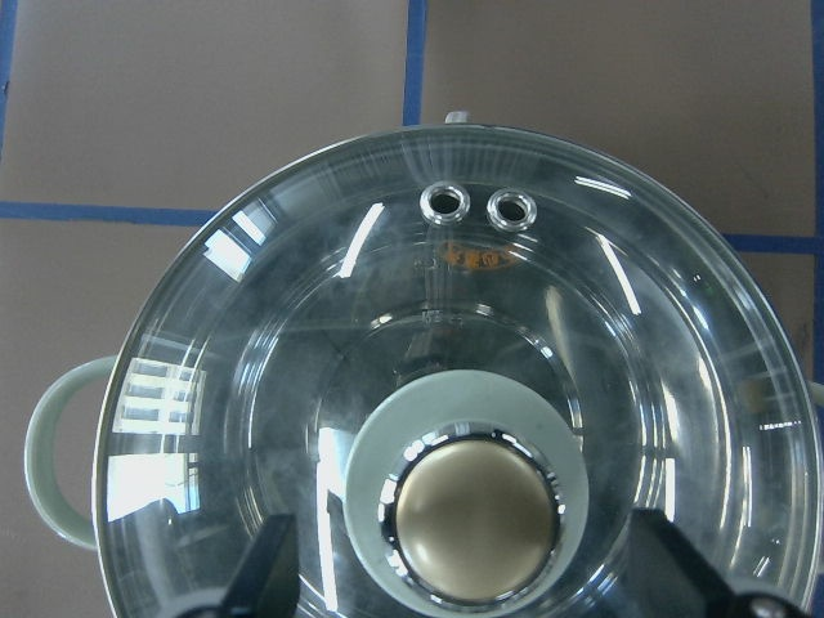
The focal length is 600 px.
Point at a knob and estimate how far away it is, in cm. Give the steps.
Pixel: (477, 514)
Edge pixels: (408, 468), (539, 572)
Span in pixels = √((539 - 408)² + (572 - 468)²) = 167 px
Physical span ≈ 3.9 cm
Depth = focal length · physical span / span in pixels = 600 · 3.9 / 167 = 14.0 cm
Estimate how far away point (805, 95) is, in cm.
34.5
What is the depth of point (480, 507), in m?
0.140
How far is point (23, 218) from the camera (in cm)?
34.3
